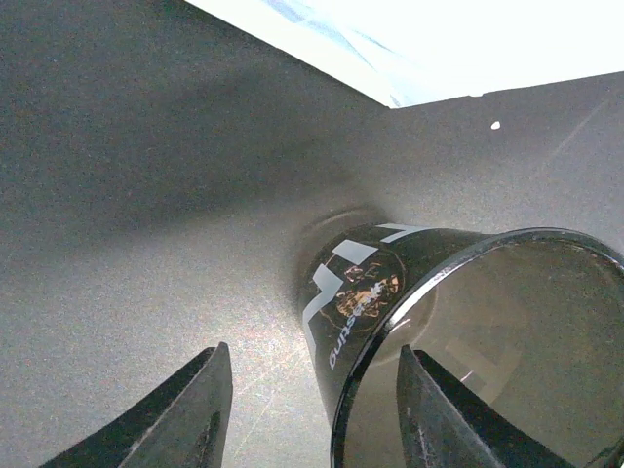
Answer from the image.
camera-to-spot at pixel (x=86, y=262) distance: 144 mm
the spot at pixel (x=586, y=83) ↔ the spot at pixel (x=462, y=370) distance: 153 mm
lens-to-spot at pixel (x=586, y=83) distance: 186 mm
